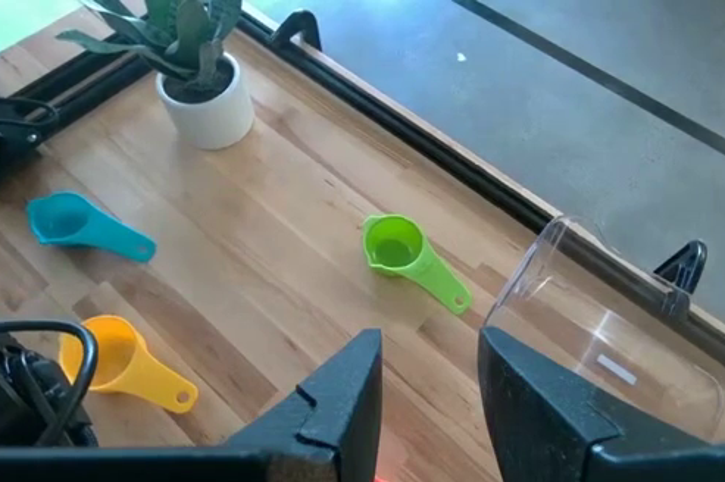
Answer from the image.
Sliding the green cup at x=399, y=250 over to the yellow cup at x=131, y=373 would move it in the image in this vertical direction: down.
To reach the yellow cup at x=131, y=373, the green cup at x=399, y=250 would have to move horizontally in the image, toward the left.
